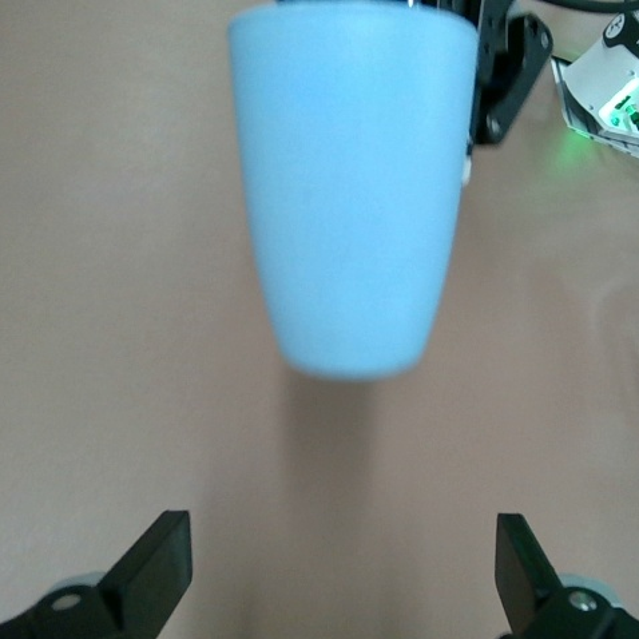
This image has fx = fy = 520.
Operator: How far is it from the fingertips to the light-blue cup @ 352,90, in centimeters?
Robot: 14.1 centimeters
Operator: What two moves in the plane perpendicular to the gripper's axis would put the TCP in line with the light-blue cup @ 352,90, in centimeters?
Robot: right 0.2 centimeters; up 14.0 centimeters
